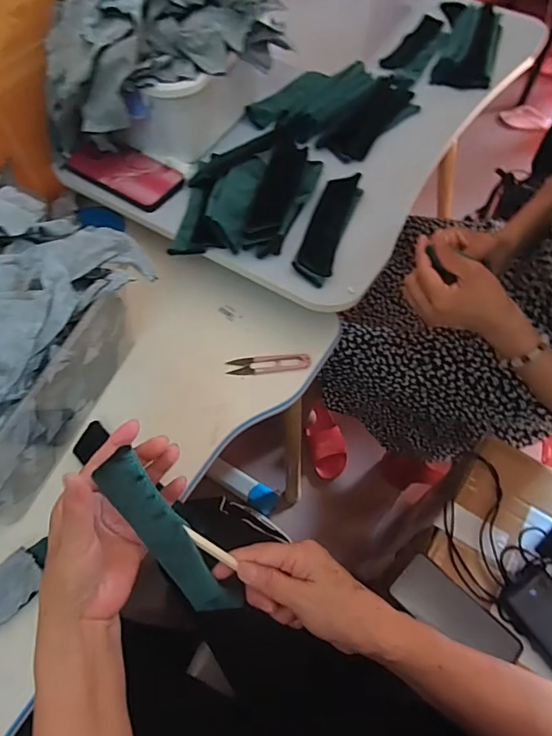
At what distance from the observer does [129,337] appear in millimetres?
586

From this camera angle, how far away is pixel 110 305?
20.23 inches

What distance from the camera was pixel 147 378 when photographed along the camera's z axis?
1.920 feet

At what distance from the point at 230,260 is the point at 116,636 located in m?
0.41

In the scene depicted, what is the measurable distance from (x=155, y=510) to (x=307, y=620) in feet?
0.47

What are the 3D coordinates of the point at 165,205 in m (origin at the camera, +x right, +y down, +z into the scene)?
(-0.148, -0.218, 0.631)

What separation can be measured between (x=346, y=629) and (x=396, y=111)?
734mm

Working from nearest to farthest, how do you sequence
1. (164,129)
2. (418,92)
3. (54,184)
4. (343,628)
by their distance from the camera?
(343,628)
(164,129)
(54,184)
(418,92)

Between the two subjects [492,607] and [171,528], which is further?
[492,607]

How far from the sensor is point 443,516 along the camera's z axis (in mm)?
687

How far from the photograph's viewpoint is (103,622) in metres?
0.35

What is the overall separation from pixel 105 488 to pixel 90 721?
15.6 centimetres

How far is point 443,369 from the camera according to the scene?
735 millimetres

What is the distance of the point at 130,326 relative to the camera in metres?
0.59

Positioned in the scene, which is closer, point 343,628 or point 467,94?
point 343,628

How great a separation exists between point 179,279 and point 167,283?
0.02 m

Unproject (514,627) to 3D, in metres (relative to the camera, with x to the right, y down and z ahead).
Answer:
(0.311, 0.340, 0.615)

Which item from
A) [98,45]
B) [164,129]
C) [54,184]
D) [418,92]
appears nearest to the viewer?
[98,45]

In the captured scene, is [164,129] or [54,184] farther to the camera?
[54,184]

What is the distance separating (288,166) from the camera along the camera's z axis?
2.006 feet

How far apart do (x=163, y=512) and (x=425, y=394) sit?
0.54 metres

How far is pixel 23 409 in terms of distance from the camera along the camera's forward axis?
40.5cm

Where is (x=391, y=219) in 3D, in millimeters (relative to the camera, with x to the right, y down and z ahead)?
(153, -196, 623)
